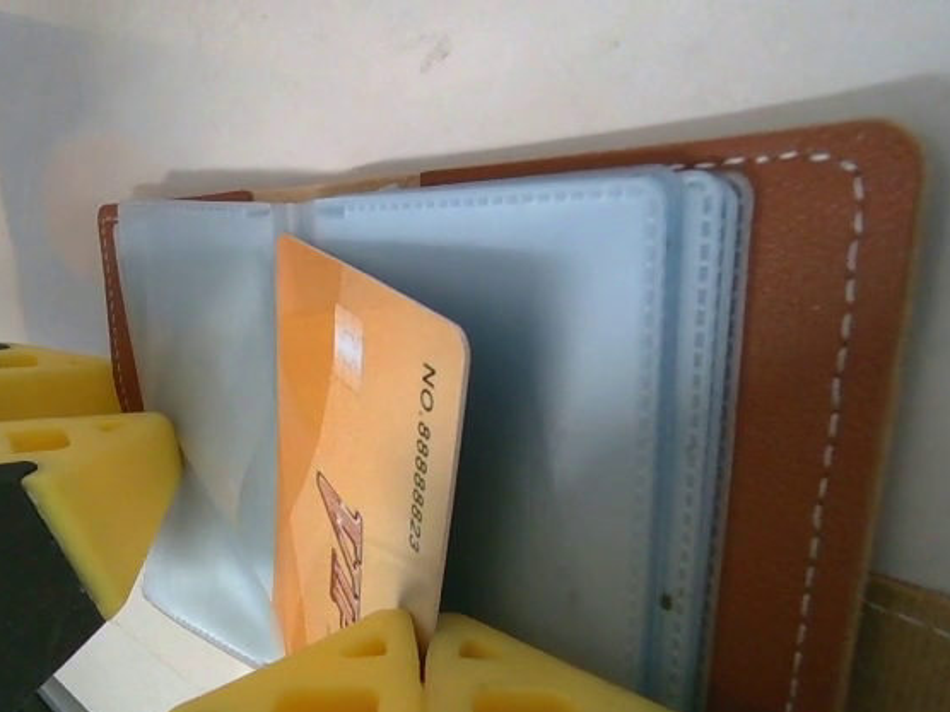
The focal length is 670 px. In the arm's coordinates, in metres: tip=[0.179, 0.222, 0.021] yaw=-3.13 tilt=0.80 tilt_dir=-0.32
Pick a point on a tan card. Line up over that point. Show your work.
Tan card: pixel (373, 366)
Spot straight below the gripper: (486, 615)
Gap right in the image ≈ -0.006 m
Gap up in the image ≈ 0.040 m
Image right, in the arm's axes = (cos(yaw), sin(yaw)) = (cos(-3.13), sin(-3.13)) = (-1.000, -0.012)
Image up, in the arm's axes = (-sin(yaw), cos(yaw)) = (0.012, -1.000)
Move = gap right × image right + gap up × image up = -0.006 × (-1.000, -0.012) + 0.040 × (0.012, -1.000) = (0.006, -0.040) m
New position = tip + move = (0.179, 0.222) + (0.006, -0.040) = (0.185, 0.182) m
Length of the move = √(0.006² + (-0.040)²) = 0.040 m
Already lined up (within 0.02 m)? 0.040 ≥ 0.02, so no
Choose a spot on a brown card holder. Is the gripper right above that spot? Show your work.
Brown card holder: pixel (836, 186)
Spot straight below the gripper: (486, 615)
Gap right in the image ≈ 0.041 m
Gap up in the image ≈ 0.061 m
Image right, in the arm's axes = (cos(yaw), sin(yaw)) = (cos(-3.13), sin(-3.13)) = (-1.000, -0.012)
Image up, in the arm's axes = (-sin(yaw), cos(yaw)) = (0.012, -1.000)
Move = gap right × image right + gap up × image up = 0.041 × (-1.000, -0.012) + 0.061 × (0.012, -1.000) = (-0.040, -0.061) m
New position = tip + move = (0.179, 0.222) + (-0.040, -0.061) = (0.139, 0.161) m
Length of the move = √((-0.040)² + (-0.061)²) = 0.073 m
Lined up (within 0.02 m)? 0.073 ≥ 0.02, so no
